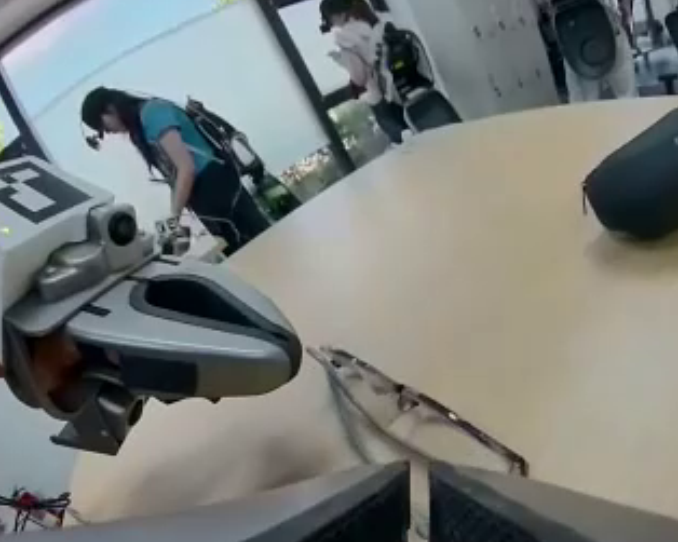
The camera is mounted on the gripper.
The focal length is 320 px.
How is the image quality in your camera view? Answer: The scene is brightly lit with daylight, but the picture is tilted and somewhat soft, with little fine detail.
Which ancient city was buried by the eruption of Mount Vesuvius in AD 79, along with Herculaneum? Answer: Pompeii
Would the surface at <119, 212> be more than 400 millimetres from the camera in this shot? (Y/N) Answer: N
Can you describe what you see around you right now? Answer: A pale wooden table with a curved edge fills much of the view, with a pair of glasses and a dark zippered case on it. A grey gripper device with a black-and-white marker reaches in from the left. Behind the table, people wearing headgear and backpack-like equipment stand near large windows.
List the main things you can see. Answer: I can see a light wooden table, a pair of glasses, a dark zippered case, a grey gripper device with a marker, some people with backpack-like gear, and large windows.
